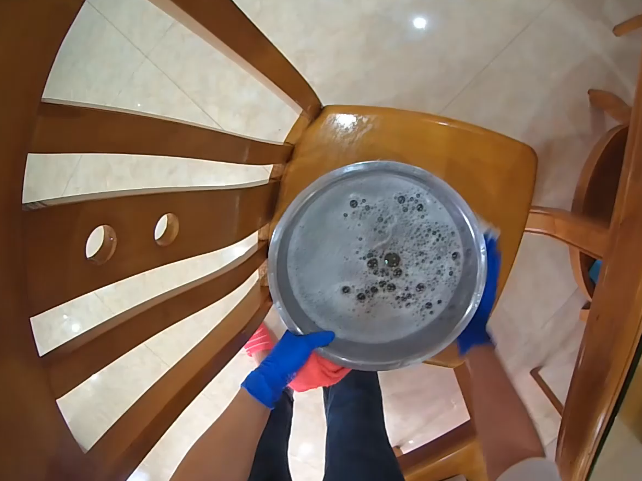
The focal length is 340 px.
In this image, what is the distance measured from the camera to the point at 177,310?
0.31 m

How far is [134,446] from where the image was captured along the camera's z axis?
226mm

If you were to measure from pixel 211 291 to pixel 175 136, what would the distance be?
0.626 ft

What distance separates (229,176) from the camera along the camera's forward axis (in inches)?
36.65

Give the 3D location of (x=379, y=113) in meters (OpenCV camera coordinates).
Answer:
(0.087, -0.191, 0.477)

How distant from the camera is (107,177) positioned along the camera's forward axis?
95.6 cm

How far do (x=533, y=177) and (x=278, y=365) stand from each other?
479mm

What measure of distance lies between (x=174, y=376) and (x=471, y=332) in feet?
1.43

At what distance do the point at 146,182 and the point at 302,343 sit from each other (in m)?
0.82

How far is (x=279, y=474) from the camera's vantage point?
55.3 centimetres

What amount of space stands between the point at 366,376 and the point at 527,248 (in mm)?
734

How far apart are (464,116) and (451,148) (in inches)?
18.87

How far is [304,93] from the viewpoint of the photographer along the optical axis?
0.39 meters

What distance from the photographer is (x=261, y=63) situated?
26.9 cm

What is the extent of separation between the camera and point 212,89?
837mm

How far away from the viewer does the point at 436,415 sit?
3.555ft

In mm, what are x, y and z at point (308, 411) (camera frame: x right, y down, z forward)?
(-52, 647, 1159)

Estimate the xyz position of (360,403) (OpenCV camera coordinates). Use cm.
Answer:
(7.5, 31.8, 60.0)
